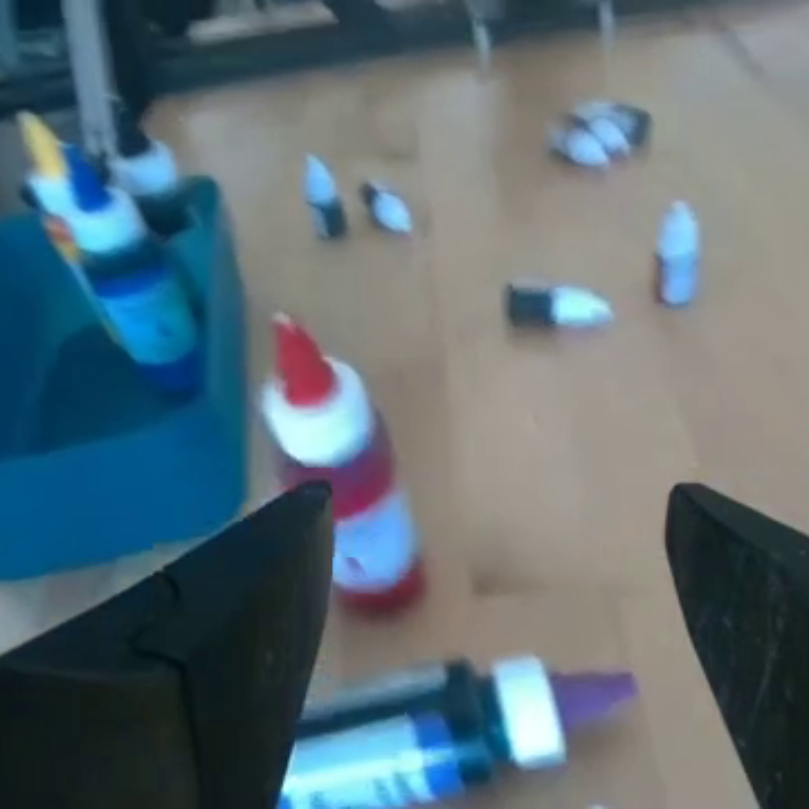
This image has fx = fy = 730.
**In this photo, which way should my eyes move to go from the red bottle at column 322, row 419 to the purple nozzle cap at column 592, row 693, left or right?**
right

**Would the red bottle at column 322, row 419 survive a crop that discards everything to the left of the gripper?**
no

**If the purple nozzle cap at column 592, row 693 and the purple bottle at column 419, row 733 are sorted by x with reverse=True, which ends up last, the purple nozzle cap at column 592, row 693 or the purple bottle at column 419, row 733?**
the purple bottle

